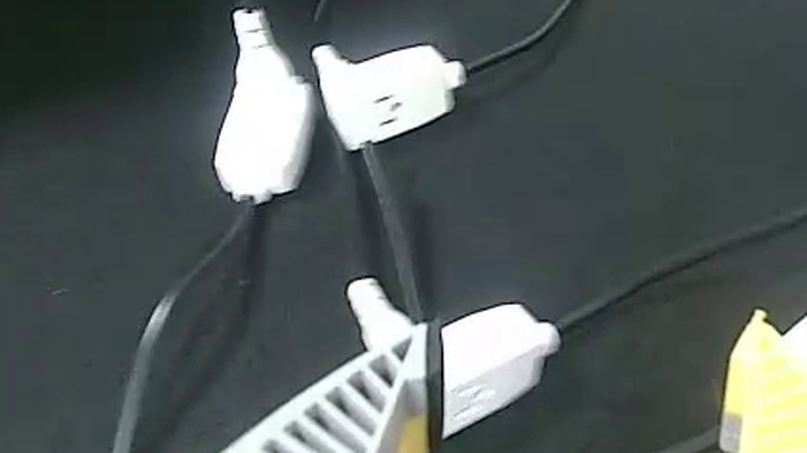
Please work out how wide the sockets is. The estimated width of the sockets is 0.033 metres.
Can you estimate how long the sockets is? The length of the sockets is about 0.052 metres.
How far away from the viewer does the sockets sit? The camera is separated from the sockets by 0.344 metres.
